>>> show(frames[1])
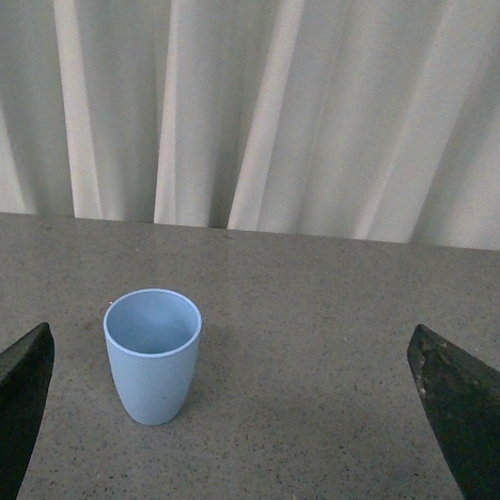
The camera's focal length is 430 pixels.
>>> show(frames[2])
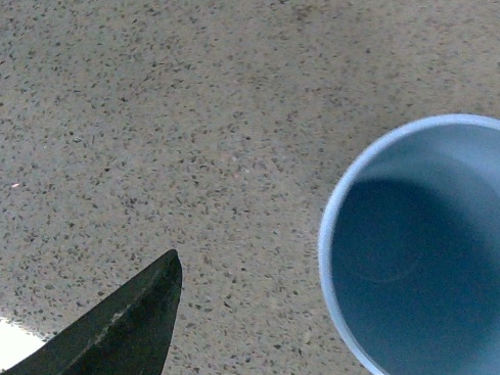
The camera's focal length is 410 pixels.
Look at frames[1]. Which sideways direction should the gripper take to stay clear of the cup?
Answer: right
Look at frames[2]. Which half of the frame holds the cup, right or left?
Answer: right
